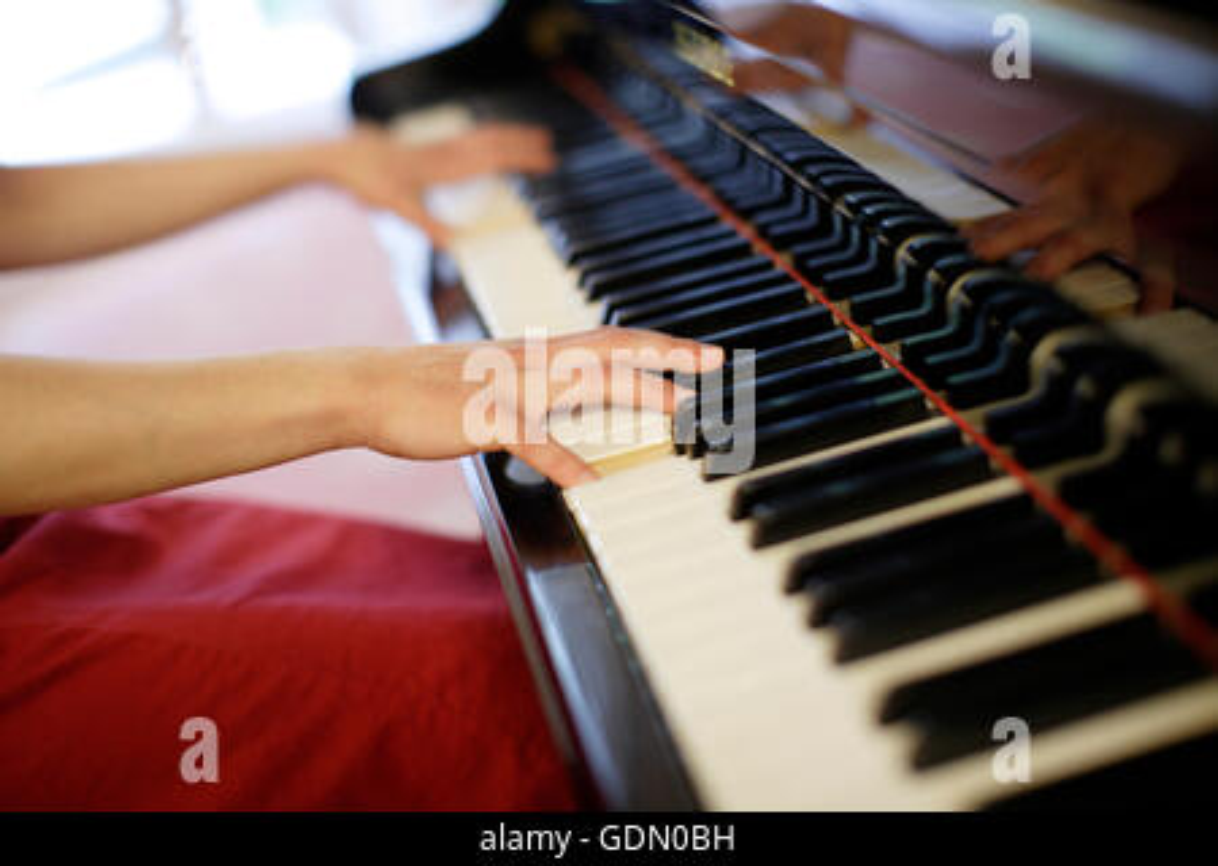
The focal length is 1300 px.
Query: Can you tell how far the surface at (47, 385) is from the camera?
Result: around 46.6 centimeters
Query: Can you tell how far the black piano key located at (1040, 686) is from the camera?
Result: around 36.0 centimeters
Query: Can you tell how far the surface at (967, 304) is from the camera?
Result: around 44.8 centimeters
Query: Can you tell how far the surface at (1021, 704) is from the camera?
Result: around 35.8 centimeters
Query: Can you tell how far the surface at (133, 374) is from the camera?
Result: around 48.1 centimeters
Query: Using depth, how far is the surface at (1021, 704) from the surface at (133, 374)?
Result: around 32.9 centimeters
